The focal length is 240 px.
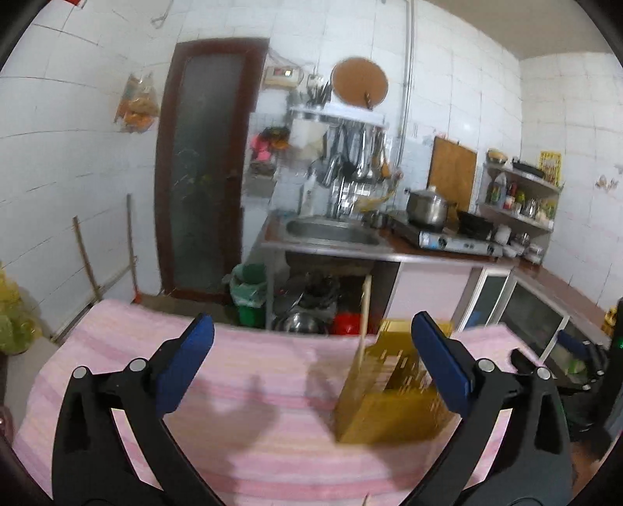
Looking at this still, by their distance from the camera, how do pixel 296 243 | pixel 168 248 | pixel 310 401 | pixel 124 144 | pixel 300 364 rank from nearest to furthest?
1. pixel 310 401
2. pixel 300 364
3. pixel 296 243
4. pixel 124 144
5. pixel 168 248

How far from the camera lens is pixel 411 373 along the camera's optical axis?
0.829 ft

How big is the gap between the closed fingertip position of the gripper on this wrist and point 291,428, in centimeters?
23.9

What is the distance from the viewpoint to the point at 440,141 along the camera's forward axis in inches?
54.11

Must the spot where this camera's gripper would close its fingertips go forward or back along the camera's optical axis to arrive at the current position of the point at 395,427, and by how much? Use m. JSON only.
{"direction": "forward", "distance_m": 0.084}

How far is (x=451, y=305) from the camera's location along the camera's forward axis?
125.0 centimetres

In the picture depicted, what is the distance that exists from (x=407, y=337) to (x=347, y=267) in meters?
0.838

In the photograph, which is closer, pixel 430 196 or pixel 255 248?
pixel 430 196

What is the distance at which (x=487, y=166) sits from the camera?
145.8cm

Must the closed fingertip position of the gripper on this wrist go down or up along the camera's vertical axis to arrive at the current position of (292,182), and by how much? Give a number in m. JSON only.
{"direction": "up", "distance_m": 0.425}

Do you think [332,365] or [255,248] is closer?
[332,365]

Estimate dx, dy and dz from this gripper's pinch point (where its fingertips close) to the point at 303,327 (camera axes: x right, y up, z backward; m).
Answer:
(-0.043, -0.398, -1.132)

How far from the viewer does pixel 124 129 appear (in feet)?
3.480

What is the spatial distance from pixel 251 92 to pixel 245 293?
1.166m

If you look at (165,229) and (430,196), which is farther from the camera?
(165,229)

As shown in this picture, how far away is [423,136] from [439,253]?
2.770 feet

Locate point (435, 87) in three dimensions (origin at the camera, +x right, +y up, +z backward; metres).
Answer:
(0.870, 1.127, -1.247)

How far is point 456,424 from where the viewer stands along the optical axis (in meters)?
0.249

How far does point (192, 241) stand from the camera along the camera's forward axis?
1503 millimetres

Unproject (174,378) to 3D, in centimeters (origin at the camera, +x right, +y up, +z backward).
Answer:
(-4.9, -4.6, -6.6)

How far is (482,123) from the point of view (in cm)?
135.3

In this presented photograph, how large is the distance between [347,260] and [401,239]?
387mm

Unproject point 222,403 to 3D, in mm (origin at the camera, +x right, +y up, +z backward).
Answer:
(-124, -217, -268)

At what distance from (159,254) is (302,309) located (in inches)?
43.02

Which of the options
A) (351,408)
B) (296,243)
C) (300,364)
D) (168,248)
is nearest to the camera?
(351,408)

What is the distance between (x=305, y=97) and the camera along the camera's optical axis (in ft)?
3.937

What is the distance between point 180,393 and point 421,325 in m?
0.107
